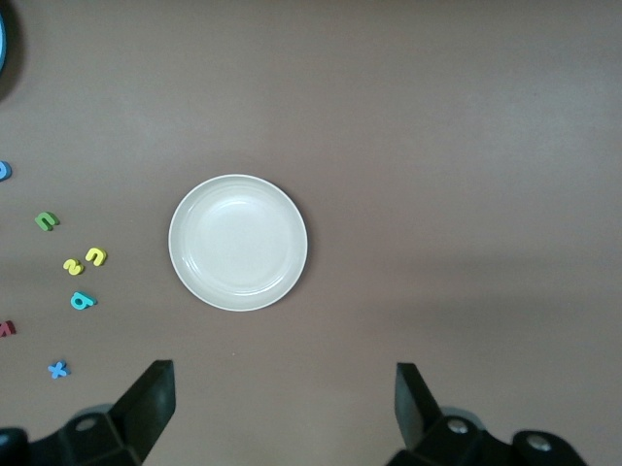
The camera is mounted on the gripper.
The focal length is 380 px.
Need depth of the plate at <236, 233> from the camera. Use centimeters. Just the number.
55.4
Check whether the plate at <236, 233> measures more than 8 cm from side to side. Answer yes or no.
Yes.
